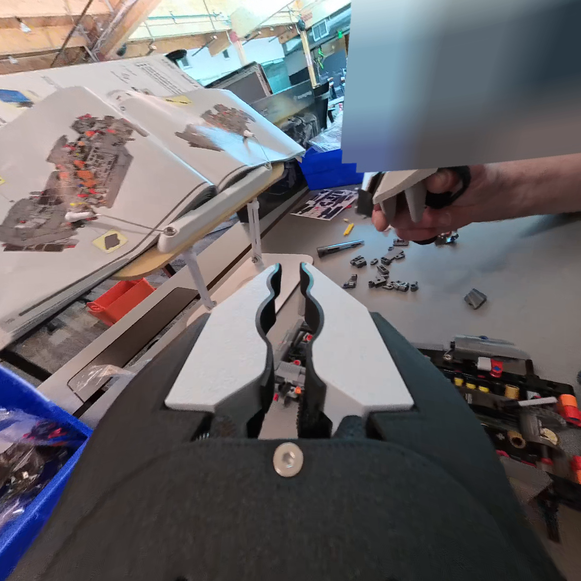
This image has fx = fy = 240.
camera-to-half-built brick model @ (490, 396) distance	0.182 m
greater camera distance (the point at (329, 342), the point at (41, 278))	the point at (41, 278)
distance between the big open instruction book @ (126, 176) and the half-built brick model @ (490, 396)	0.397 m
